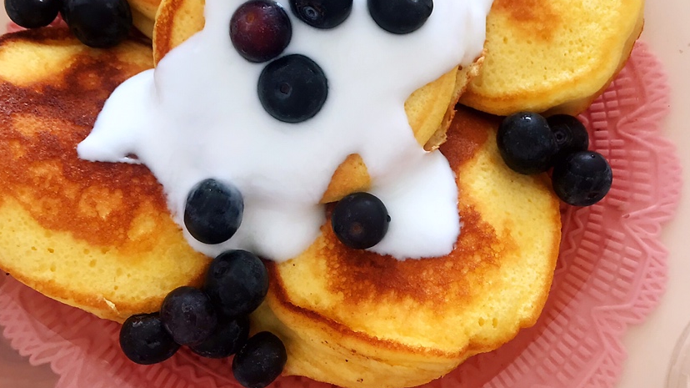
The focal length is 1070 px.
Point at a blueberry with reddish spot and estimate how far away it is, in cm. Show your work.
Position in the image: (212, 211)
Edge pixels: (200, 242), (224, 183)
Span in pixels = sqrt((224 - 200)**2 + (242 - 183)**2) = 64 px
Physical span ~ 1.4 cm
Distance = focal length * physical span / span in pixels = 1070 * 1.4 / 64 = 23.4 cm
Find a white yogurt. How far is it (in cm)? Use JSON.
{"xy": [350, 55], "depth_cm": 22.7}
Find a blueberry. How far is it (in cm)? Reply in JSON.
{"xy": [98, 15], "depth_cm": 25.1}
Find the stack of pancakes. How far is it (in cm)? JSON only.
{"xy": [125, 211], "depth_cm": 23.8}
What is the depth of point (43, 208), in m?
0.236
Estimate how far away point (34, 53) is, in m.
0.257
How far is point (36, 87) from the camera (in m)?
0.248
